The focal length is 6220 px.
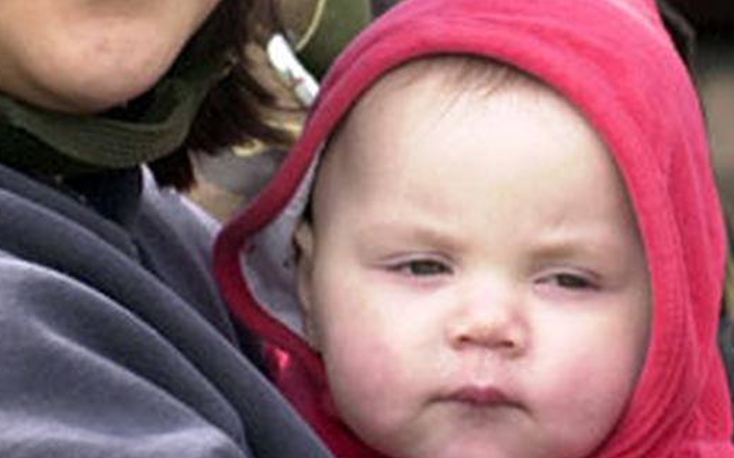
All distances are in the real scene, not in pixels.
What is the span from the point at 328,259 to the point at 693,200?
301 millimetres

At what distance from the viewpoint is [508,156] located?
4758mm

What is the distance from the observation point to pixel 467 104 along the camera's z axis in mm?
4820

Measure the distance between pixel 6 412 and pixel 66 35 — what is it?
1.93ft

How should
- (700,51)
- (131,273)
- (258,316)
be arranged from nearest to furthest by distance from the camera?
1. (131,273)
2. (258,316)
3. (700,51)

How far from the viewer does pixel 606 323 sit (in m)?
4.83

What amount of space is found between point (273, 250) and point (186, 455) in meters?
1.29

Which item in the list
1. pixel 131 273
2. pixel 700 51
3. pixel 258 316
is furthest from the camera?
pixel 700 51

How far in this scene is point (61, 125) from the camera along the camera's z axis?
14.2 feet

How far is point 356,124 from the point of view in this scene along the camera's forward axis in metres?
4.94

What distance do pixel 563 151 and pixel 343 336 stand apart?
0.25m

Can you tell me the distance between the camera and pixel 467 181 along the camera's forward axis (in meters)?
4.79

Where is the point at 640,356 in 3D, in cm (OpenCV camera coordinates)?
(21, 10, 487)

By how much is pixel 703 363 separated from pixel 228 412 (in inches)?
34.7

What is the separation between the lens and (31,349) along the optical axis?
12.4ft

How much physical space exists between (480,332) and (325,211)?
0.29 m

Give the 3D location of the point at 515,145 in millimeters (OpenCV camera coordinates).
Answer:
(114, -64, 4762)

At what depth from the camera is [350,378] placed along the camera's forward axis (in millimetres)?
4895

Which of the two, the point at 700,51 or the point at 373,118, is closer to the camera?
the point at 373,118

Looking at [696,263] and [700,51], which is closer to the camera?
[696,263]

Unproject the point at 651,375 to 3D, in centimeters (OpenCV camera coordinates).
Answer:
(22, 11, 480)

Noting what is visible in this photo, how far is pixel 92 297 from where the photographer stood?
12.9ft

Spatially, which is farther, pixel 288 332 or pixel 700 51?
pixel 700 51
